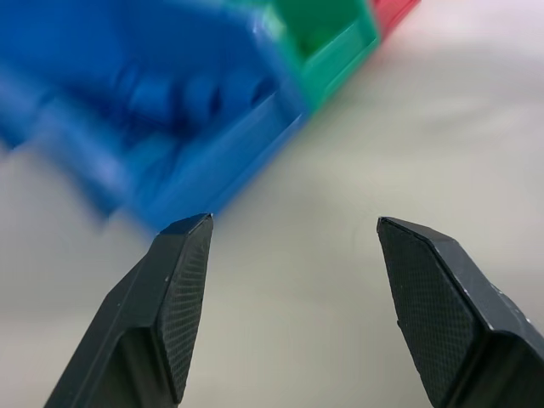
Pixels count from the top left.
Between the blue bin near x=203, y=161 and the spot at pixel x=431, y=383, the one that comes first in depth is the spot at pixel x=431, y=383.
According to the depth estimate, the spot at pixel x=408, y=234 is 0.08 meters from the camera.
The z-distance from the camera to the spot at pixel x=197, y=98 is 0.22 meters.
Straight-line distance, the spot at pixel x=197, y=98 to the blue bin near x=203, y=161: 0.08 meters.
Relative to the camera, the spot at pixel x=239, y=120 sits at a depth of 0.17 meters.
